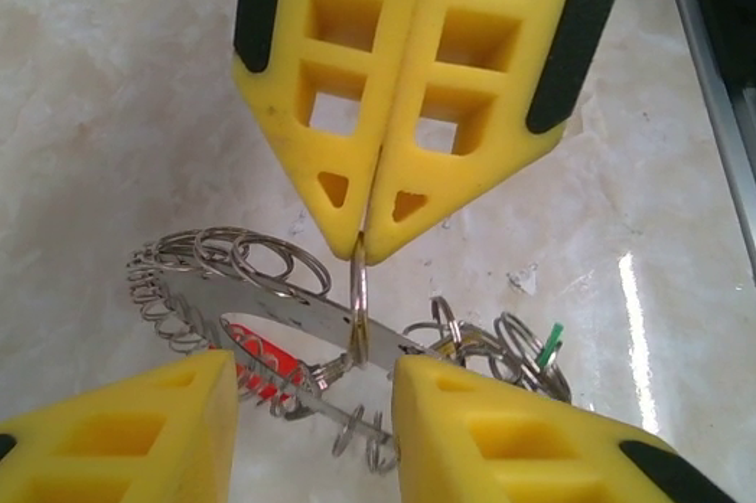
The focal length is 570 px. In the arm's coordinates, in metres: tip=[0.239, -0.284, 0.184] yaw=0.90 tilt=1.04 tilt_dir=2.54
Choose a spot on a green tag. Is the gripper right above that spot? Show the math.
Green tag: pixel (553, 336)
Going straight down, the gripper lands at: (363, 480)
Gap right in the picture ≈ 0.086 m
Gap up in the picture ≈ 0.054 m
Picture right, in the arm's axes = (cos(yaw), sin(yaw)) = (cos(0.90), sin(0.90)) = (0.622, 0.783)
Picture up, in the arm's axes = (-sin(yaw), cos(yaw)) = (-0.783, 0.622)
Move = gap right * picture right + gap up * picture up = 0.086 * (0.622, 0.783) + 0.054 * (-0.783, 0.622) = (0.011, 0.101) m
Target = tip + move = (0.239, -0.284) + (0.011, 0.101) = (0.250, -0.183) m
Distance to move = sqrt(0.011^2 + 0.101^2) = 0.102 m
Lined up (within 0.02 m)? 0.102 >= 0.02, so no
